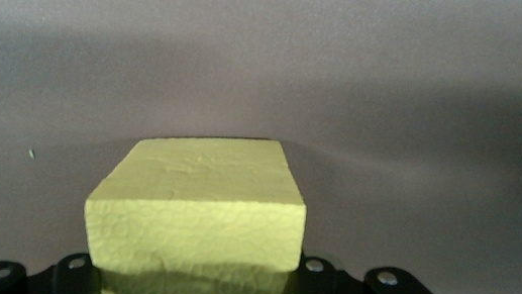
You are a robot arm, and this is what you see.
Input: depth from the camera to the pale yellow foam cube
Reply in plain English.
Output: Roughly 4.1 inches.
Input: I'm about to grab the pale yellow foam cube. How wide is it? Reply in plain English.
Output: Best guess: 2.3 inches.
